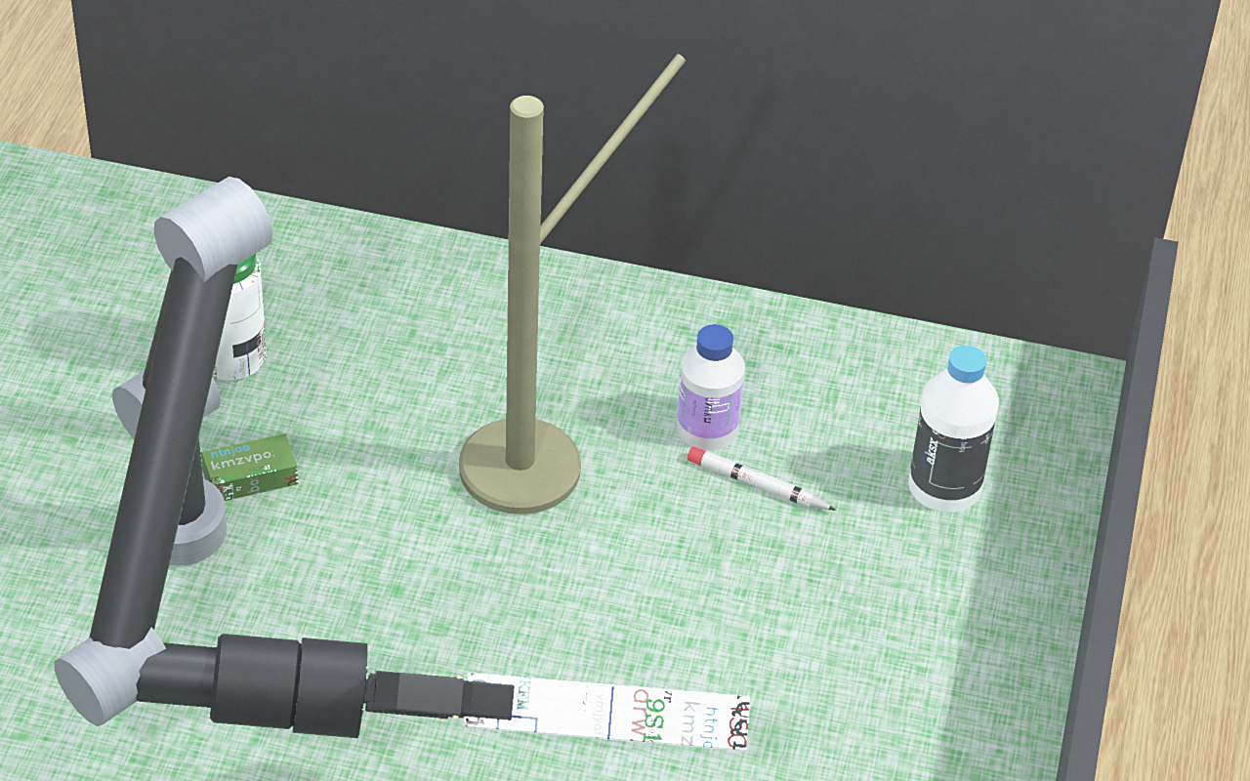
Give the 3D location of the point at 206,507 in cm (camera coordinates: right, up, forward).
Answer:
(-33.7, -9.4, 229.8)

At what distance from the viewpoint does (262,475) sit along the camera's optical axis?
7.686ft

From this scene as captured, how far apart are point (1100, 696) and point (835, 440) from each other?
429mm

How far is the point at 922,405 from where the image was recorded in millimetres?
2321

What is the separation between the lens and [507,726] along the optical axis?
2030mm

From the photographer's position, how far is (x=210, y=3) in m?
2.820

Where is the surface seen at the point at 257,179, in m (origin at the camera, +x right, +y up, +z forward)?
(-0.384, 0.221, 2.978)

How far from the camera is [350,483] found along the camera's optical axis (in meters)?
2.369

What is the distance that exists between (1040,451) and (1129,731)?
3.185 feet

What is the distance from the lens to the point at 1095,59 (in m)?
2.611

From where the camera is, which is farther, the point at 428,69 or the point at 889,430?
the point at 428,69

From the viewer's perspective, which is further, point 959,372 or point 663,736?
point 959,372

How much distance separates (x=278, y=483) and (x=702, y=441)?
0.356 metres

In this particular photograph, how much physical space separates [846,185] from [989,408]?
0.540m

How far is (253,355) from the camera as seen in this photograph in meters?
2.429

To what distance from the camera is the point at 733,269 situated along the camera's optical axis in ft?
9.538

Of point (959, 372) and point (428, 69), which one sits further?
point (428, 69)
